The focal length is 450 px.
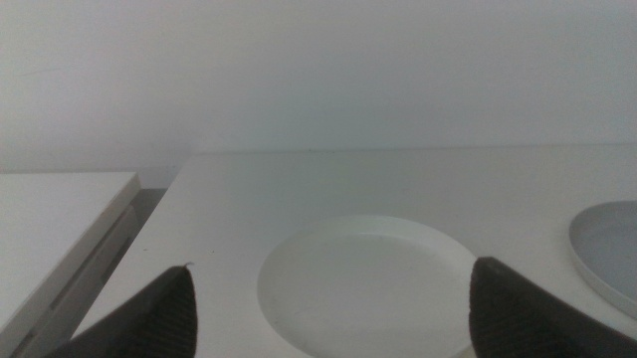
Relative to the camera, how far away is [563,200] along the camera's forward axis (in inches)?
19.38

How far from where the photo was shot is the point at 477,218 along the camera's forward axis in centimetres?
46.6

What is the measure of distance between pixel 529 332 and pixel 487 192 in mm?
451

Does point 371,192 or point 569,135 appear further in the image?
point 569,135

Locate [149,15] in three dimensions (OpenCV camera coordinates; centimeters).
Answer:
(-21.4, -20.5, 55.8)

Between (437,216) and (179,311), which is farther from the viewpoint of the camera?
(437,216)

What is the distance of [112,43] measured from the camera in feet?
1.886

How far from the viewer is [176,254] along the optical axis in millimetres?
425

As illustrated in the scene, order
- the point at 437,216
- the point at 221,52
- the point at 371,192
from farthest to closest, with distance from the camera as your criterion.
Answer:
the point at 221,52 → the point at 371,192 → the point at 437,216

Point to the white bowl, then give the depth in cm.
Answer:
[368, 283], 37.7 cm

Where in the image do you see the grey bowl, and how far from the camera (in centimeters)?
(608,253), 40.4 centimeters

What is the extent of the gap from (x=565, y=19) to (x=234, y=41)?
0.412 m

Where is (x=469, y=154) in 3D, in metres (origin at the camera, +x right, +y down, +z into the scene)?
(0.197, -0.036, 0.609)

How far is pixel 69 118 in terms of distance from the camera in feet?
2.048

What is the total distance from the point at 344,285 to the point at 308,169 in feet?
0.783

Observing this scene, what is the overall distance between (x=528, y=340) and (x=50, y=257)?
17.87 inches

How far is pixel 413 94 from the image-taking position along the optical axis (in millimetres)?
604

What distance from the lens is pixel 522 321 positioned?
9.2 cm

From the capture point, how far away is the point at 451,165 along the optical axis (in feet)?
1.904
